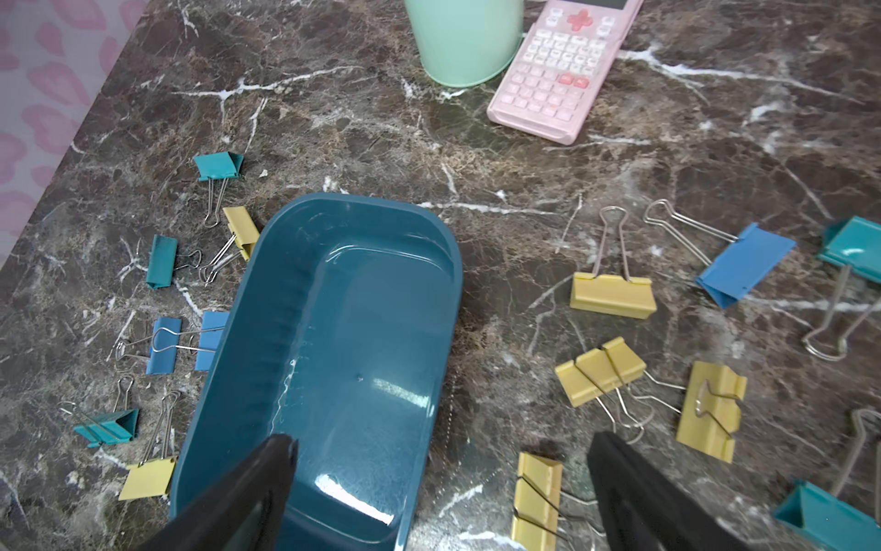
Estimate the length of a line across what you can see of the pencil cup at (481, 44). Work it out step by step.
Real span ≈ 9.7 cm
Opposite edges: (416, 44), (519, 44)
Span in the image = 519 - 416 = 103 px
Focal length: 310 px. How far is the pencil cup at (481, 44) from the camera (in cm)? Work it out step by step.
Distance from the camera = focal length × real span / span in the image = 310 × 9.7 / 103 = 29.2 cm
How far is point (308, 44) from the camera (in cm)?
38.1
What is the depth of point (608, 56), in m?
0.261
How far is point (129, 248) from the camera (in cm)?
36.6
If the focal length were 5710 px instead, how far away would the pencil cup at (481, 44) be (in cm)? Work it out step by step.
Distance from the camera = focal length × real span / span in the image = 5710 × 9.7 / 103 = 537.7 cm
